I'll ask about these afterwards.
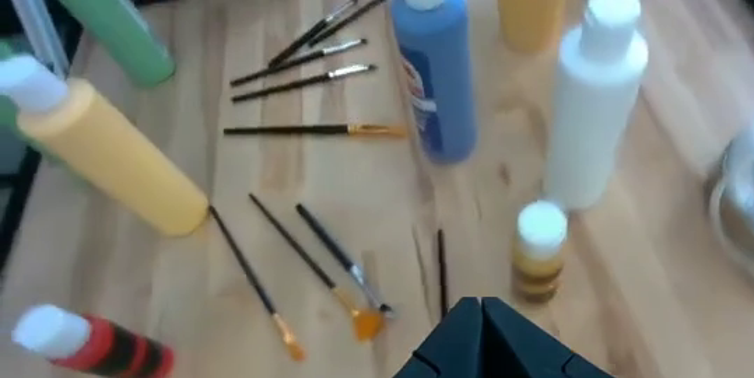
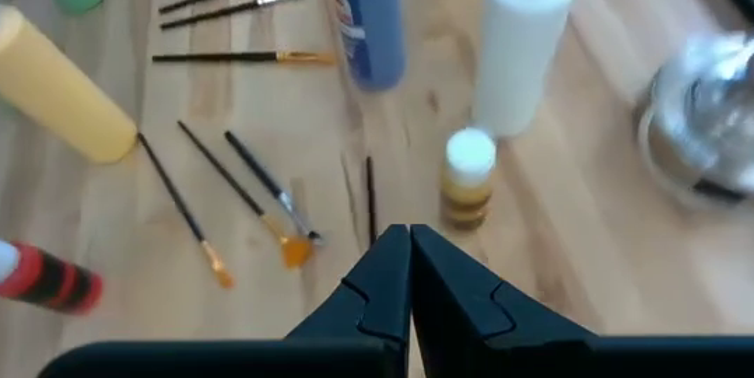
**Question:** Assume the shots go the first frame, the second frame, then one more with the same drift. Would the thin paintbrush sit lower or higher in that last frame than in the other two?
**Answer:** higher

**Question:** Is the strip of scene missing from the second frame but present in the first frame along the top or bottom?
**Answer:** top

